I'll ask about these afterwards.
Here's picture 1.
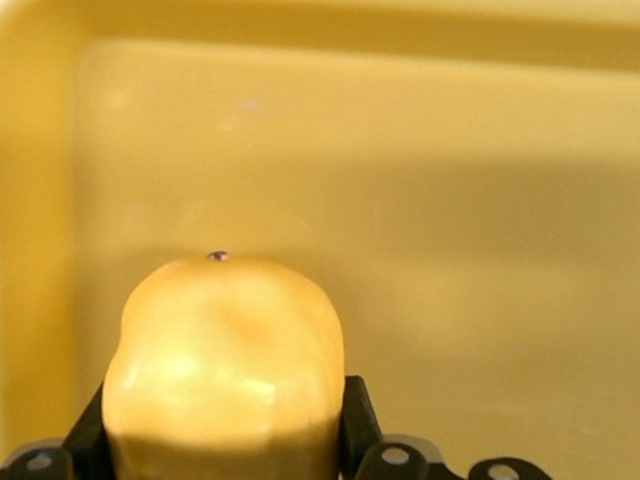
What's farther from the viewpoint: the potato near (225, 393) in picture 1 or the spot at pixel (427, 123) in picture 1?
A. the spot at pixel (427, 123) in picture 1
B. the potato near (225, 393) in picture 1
A
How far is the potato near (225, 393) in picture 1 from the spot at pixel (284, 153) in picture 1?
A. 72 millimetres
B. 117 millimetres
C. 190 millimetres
A
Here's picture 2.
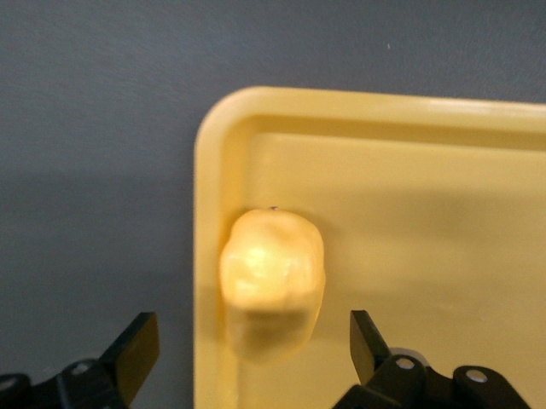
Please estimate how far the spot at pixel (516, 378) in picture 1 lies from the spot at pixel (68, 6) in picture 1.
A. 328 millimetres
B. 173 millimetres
B
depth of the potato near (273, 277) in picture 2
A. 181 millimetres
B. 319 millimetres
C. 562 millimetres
A
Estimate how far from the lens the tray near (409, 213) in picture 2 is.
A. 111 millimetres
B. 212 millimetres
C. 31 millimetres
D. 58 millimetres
B
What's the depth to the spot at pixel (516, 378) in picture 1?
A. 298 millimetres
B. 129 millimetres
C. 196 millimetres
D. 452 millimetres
C
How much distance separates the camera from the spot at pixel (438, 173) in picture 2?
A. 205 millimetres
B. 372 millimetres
A
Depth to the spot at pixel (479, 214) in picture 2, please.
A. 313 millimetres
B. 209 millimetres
B
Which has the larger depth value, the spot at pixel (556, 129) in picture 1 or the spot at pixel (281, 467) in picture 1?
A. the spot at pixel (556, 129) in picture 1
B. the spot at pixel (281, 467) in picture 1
A
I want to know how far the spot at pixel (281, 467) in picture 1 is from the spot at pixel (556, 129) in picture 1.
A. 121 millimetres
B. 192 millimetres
A
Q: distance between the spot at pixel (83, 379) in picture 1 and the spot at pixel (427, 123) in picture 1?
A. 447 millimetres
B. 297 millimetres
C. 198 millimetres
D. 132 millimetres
D
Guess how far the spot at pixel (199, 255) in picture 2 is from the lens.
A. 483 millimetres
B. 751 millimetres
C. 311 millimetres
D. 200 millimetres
D
